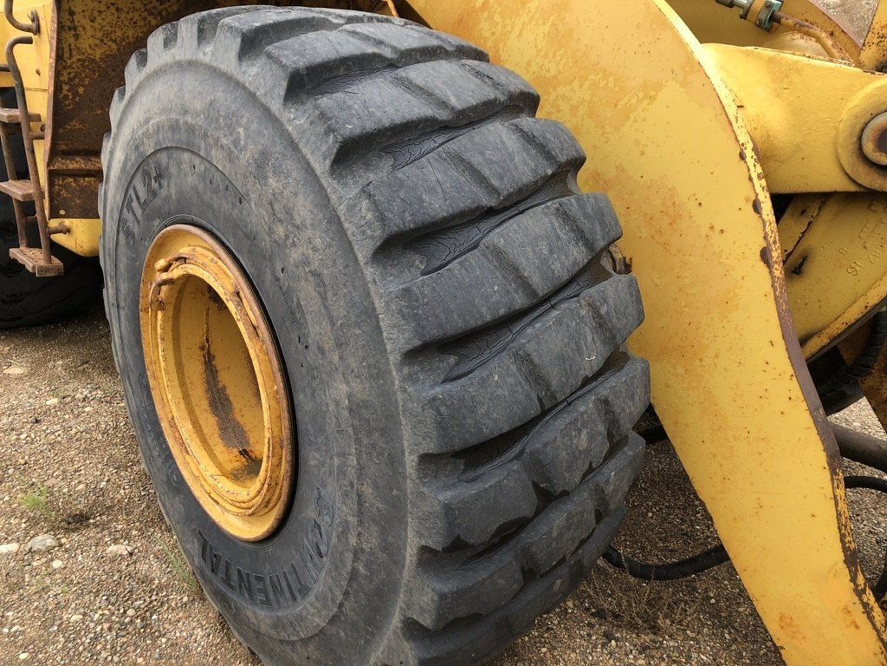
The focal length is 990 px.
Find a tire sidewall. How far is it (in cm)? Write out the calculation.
Location: (310, 345)
Edges: (186, 70), (350, 661)
Size in pixels = sqrt((350 - 186)**2 + (661 - 70)**2) = 613 px
Real size ~ 126.9 cm
Distance = focal length * real size / size in pixels = 990 * 126.9 / 613 = 204.9 cm
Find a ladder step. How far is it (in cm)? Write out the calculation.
Location: (36, 262)
Edges: (9, 251), (63, 272)
Size in pixels = sqrt((63 - 9)**2 + (272 - 251)**2) = 58 px
Real size ~ 19.3 cm
Distance = focal length * real size / size in pixels = 990 * 19.3 / 58 = 329.4 cm
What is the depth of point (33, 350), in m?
4.21
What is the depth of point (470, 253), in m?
1.85
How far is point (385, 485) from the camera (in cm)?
190.4
